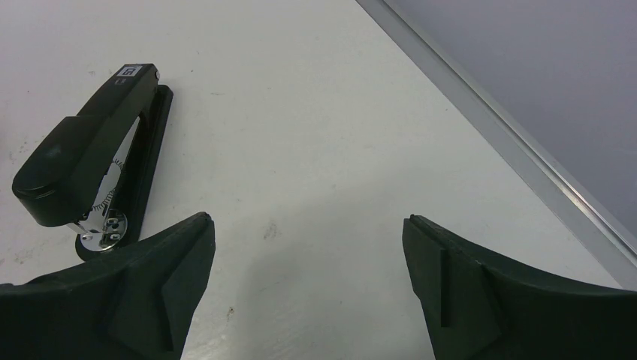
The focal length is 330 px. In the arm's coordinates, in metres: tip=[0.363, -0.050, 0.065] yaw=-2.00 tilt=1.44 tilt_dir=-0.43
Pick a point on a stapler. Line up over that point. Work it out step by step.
Stapler: pixel (83, 180)
Going straight down, the gripper lands at: (311, 263)
Offset right in the picture ≈ -0.118 m
Offset up in the picture ≈ 0.025 m
Picture right, in the arm's axes = (cos(yaw), sin(yaw)) = (cos(-2.00), sin(-2.00)) = (-0.416, -0.909)
Picture up, in the arm's axes = (-sin(yaw), cos(yaw)) = (0.909, -0.416)
Move = offset right × picture right + offset up × picture up = -0.118 × (-0.416, -0.909) + 0.025 × (0.909, -0.416) = (0.072, 0.097) m
Target = tip + move = (0.363, -0.050) + (0.072, 0.097) = (0.435, 0.047) m
Distance to move = √(0.072² + 0.097²) = 0.121 m
Lined up before the move (within 0.02 m)? 0.121 ≥ 0.02, so no
